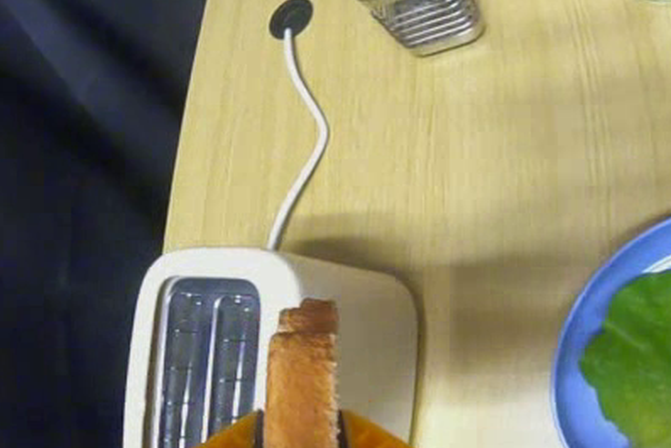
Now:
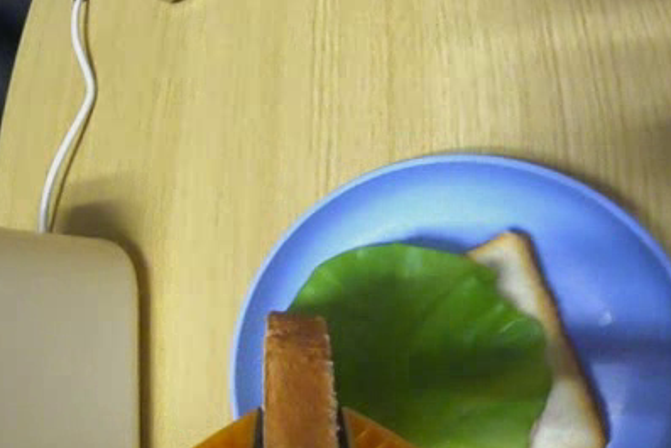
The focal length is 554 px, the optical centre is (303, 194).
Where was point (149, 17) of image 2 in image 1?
[388, 66]
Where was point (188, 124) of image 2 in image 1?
[460, 168]
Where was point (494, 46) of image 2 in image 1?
out of view
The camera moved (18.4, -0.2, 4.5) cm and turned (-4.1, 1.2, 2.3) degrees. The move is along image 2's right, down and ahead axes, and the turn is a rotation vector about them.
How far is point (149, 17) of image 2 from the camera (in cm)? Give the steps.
Same point in image 1: (388, 66)
Lens distortion: too large to triangulate
Depth by eye ~ 42.0 cm
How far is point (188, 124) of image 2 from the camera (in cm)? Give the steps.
Same point in image 1: (460, 168)
Lens distortion: too large to triangulate
Depth by eye ~ 36.1 cm
